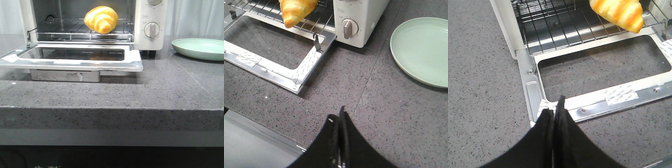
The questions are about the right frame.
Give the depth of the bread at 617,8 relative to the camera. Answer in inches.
It's roughly 12.3 inches from the lens.
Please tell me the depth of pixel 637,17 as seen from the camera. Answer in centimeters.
Depth: 31.2 centimeters.
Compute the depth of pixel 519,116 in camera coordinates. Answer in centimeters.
Somewhere near 34.0 centimeters.
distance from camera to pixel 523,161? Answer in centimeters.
6.5 centimeters from the camera.
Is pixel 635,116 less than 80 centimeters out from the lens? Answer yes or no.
Yes.
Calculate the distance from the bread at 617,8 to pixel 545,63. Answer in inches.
roughly 6.6 inches
